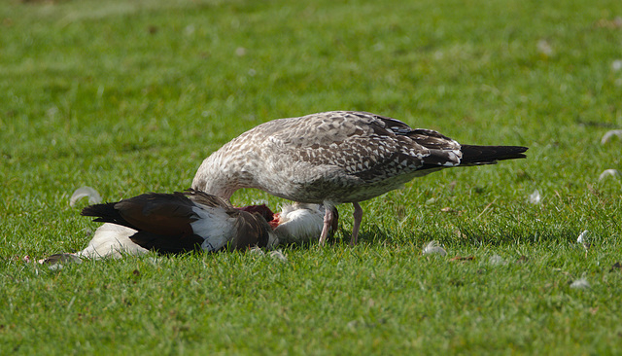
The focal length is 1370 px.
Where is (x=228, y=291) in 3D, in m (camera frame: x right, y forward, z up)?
(-0.50, 8.44, -0.69)

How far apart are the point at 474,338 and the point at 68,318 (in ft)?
7.75

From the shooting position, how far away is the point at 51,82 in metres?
21.1

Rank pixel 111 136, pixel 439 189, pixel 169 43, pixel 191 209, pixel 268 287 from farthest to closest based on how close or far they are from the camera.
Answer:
1. pixel 169 43
2. pixel 111 136
3. pixel 439 189
4. pixel 191 209
5. pixel 268 287

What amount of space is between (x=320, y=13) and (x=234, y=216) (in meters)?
16.5

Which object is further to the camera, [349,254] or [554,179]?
[554,179]

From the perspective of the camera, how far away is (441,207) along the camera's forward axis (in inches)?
488

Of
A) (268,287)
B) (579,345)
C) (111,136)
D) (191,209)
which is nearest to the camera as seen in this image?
(579,345)

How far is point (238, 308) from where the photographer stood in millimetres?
7961

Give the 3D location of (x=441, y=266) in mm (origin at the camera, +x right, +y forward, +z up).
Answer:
(846, 8898, -569)

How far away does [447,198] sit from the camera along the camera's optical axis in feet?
42.2

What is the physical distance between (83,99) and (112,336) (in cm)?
1326

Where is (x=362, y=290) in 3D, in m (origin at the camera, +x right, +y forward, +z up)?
(0.31, 8.30, -0.68)

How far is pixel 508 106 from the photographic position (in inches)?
750

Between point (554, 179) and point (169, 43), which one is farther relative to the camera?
point (169, 43)

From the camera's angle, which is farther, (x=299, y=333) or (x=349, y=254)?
(x=349, y=254)

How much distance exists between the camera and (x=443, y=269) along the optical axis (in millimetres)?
8719

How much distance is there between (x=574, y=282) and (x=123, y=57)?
51.6 ft

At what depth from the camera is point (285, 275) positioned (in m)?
8.87

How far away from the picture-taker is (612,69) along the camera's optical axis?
20.6 m

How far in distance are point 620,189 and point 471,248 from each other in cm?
332

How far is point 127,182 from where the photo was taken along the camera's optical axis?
46.3 feet

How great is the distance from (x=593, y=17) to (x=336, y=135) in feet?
47.2
